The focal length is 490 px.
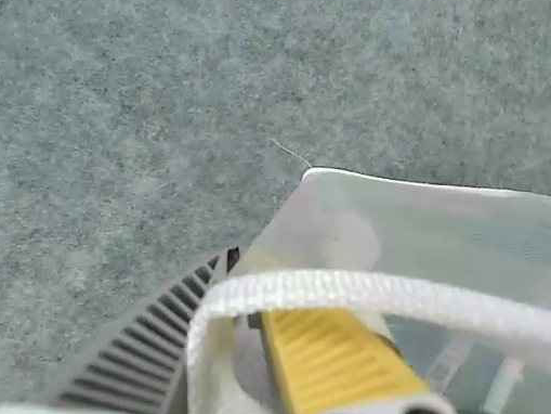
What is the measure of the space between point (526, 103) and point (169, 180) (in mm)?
198

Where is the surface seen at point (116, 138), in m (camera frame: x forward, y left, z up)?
(0.238, 0.078, 0.033)

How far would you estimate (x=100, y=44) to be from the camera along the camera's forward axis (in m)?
0.229

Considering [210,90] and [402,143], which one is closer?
[210,90]

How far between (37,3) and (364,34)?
0.517ft

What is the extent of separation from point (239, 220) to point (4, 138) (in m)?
0.118

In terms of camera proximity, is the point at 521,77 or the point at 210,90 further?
the point at 521,77

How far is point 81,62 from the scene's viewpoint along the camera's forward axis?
22.9 cm

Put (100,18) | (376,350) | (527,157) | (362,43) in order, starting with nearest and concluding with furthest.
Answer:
(376,350)
(100,18)
(362,43)
(527,157)

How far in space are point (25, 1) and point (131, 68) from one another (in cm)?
5.4

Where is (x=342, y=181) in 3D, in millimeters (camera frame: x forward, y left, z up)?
(232, -32, 12)

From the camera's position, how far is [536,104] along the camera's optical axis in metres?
0.275

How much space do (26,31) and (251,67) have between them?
0.346 feet

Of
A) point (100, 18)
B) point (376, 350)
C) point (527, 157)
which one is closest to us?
point (376, 350)

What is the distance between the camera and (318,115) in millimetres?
254

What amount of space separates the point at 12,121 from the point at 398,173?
7.54 inches

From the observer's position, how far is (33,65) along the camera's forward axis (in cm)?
22.5

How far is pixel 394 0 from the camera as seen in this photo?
9.89 inches

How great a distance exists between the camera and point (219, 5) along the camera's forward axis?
0.236 m

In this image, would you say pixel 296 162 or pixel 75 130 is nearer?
pixel 75 130

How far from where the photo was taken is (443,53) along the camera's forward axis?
0.855 ft

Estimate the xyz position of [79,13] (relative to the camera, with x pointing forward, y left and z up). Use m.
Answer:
(0.225, 0.091, 0.090)

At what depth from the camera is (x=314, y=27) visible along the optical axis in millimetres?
246
